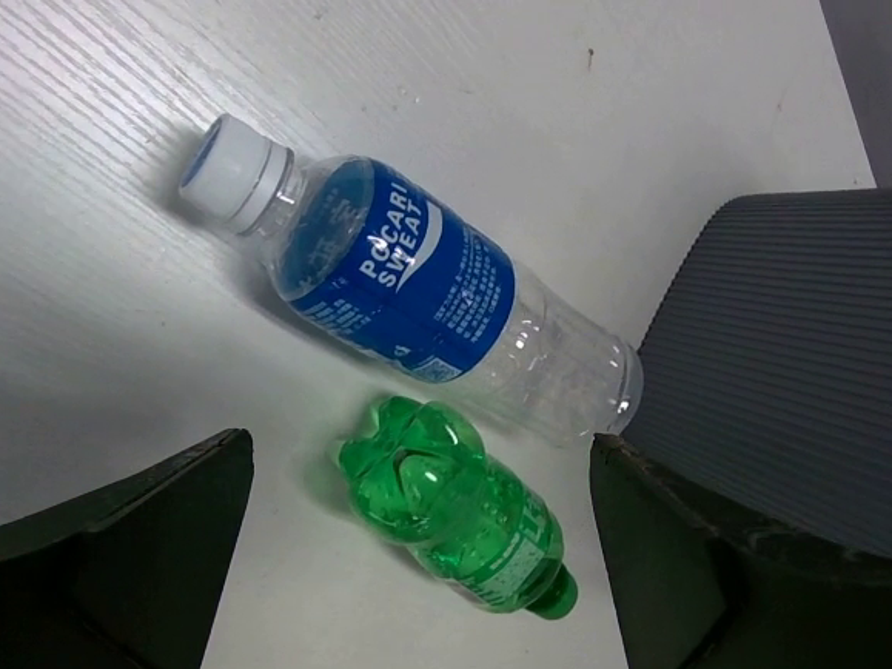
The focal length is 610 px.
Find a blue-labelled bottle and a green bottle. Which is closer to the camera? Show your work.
Blue-labelled bottle: at (370, 258), depth ≈ 19.0 cm
Green bottle: at (425, 484), depth ≈ 24.1 cm
Depths: 19.0 < 24.1
Closer: blue-labelled bottle
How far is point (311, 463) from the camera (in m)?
0.268
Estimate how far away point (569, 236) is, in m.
0.318
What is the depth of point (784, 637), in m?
0.063
